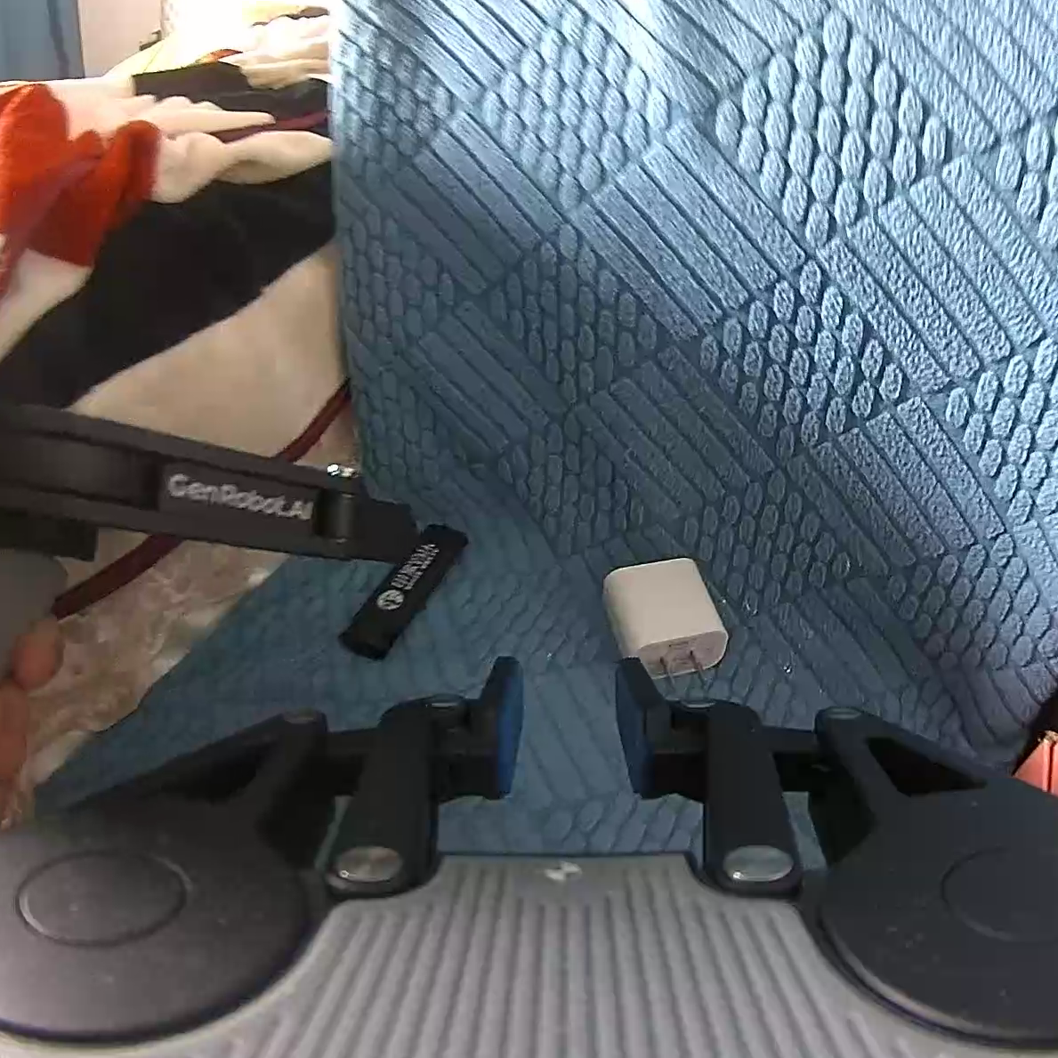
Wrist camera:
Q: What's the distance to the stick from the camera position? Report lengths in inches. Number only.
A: 11.7
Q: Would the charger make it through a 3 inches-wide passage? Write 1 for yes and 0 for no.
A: 1
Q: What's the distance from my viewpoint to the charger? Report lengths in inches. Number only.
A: 10.5
